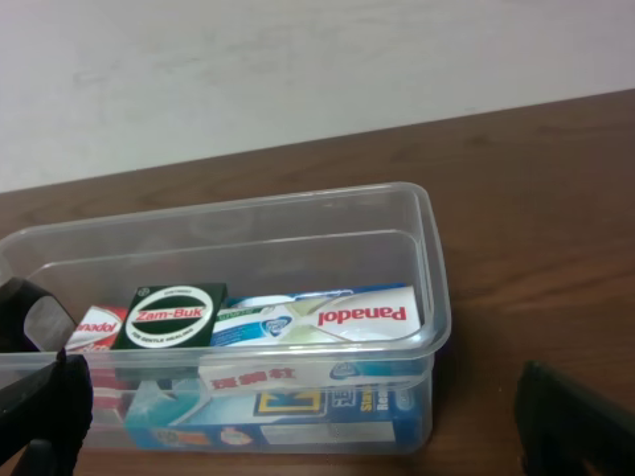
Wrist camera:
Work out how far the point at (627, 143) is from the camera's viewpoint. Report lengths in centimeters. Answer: 43.8 centimeters
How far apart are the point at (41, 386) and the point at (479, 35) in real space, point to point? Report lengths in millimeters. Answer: 564 millimeters
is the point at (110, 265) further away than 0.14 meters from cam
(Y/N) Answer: Y
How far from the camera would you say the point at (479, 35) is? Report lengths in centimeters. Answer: 51.0 centimeters
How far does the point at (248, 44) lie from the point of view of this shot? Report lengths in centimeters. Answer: 53.5 centimeters
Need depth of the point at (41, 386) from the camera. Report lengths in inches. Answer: 3.0 inches
